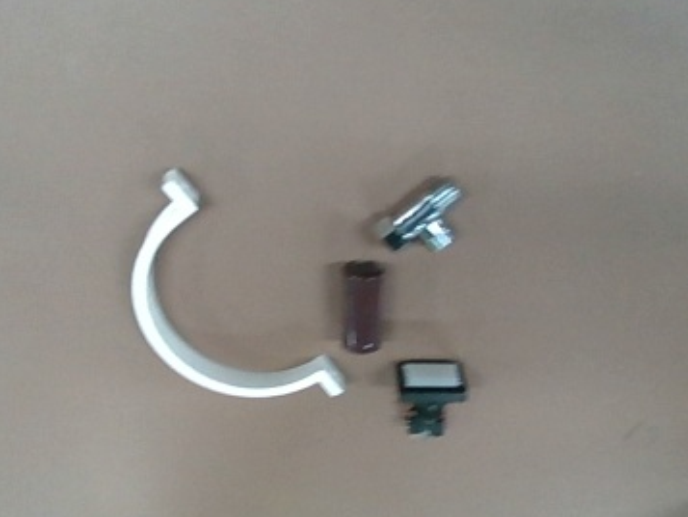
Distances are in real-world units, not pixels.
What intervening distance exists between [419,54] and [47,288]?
1.012 feet

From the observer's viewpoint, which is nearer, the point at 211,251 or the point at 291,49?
the point at 291,49

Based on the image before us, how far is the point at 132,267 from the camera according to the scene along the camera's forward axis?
0.54 meters

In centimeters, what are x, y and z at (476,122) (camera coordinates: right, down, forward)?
(8.7, -8.9, 49.9)

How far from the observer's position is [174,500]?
61.9 cm

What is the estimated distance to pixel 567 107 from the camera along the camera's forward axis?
1.629ft

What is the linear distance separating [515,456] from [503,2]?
350 millimetres

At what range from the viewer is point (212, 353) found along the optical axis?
1.851ft

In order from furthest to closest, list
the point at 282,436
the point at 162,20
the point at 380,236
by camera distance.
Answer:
the point at 282,436 → the point at 380,236 → the point at 162,20

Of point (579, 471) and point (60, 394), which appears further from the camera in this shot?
point (579, 471)

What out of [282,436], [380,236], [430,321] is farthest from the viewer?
[282,436]

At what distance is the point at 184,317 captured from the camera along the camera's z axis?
551 mm

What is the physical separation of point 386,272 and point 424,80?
5.39 inches

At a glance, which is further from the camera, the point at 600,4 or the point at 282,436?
the point at 282,436

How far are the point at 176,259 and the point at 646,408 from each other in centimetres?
38.5

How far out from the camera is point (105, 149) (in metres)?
0.50

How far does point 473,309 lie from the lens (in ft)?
1.82

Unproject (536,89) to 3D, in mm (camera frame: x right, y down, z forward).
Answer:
(125, -108, 491)

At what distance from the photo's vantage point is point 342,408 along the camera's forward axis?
0.59 meters

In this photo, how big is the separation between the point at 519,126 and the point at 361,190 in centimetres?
11.3

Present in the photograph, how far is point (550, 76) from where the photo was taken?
0.49m

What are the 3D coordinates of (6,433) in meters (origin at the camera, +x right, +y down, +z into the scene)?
(-0.272, 0.141, 0.589)
